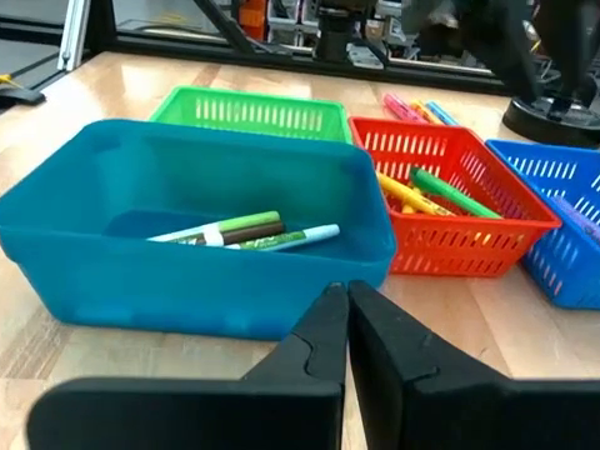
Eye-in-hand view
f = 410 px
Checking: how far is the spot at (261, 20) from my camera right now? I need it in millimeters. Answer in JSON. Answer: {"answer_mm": 2277}
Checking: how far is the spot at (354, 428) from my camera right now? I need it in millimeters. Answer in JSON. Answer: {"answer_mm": 184}
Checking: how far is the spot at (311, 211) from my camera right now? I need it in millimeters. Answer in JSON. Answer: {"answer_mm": 294}
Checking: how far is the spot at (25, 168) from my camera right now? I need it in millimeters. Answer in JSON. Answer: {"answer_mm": 333}
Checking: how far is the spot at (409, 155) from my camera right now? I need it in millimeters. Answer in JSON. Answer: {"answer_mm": 361}
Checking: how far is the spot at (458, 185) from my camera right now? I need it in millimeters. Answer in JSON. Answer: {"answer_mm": 355}
